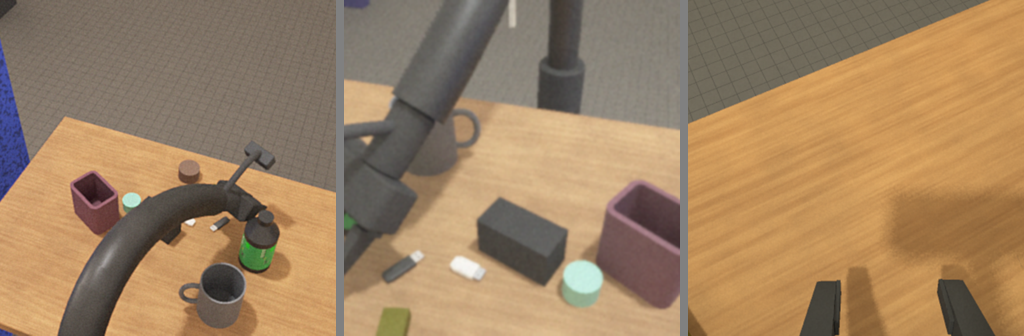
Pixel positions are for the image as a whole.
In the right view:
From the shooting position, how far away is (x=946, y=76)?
204 mm

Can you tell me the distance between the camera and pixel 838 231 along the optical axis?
170 millimetres

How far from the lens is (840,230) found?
0.170m

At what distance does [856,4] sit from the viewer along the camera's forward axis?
1.317 meters

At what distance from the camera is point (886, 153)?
0.185 metres

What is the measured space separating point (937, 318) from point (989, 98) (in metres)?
0.121

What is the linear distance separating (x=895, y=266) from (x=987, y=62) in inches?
5.18

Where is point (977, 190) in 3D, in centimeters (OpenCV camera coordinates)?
(6.1, 1.1, 17.8)

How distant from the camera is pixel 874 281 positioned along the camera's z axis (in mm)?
161

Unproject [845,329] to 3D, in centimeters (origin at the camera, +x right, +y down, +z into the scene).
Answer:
(-0.5, 7.0, 15.3)

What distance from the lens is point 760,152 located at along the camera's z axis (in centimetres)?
18.5

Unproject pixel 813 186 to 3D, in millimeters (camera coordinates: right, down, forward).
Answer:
(-21, 10, 178)

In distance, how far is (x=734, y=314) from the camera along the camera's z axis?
0.155 m

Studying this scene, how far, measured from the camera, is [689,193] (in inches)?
6.94
